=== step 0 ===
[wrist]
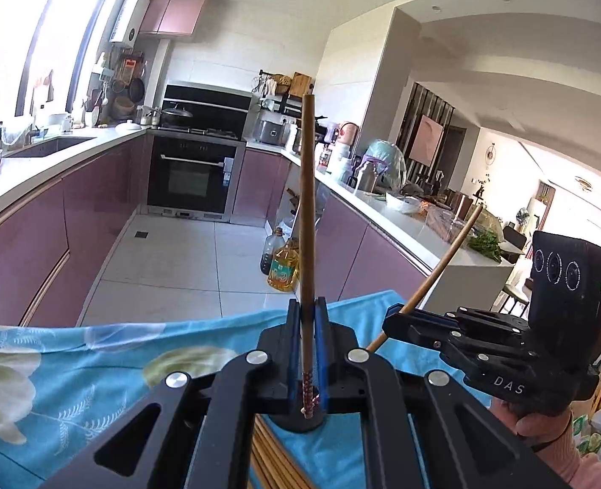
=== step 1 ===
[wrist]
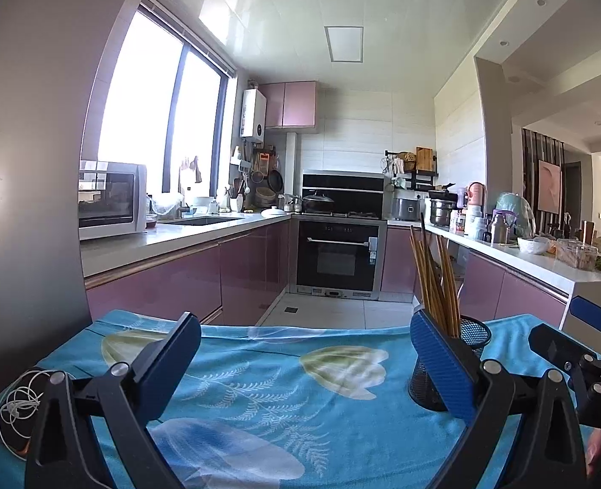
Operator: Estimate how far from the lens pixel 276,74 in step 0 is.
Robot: 2.34 metres
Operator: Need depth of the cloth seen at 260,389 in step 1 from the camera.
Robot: 0.29 metres
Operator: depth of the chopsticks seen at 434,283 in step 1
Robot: 0.31 metres
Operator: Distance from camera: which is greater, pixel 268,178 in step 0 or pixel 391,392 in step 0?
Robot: Pixel 268,178 in step 0
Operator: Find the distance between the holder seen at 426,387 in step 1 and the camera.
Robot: 0.25 metres
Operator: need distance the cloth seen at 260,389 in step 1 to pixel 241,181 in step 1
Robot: 2.32 metres
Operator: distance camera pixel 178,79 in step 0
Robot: 2.07 metres
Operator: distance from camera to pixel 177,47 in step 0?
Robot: 1.88 metres
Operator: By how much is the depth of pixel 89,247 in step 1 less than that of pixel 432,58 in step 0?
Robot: 1.61 metres
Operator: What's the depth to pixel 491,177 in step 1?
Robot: 1.47 metres
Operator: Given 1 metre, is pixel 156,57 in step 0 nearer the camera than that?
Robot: Nope
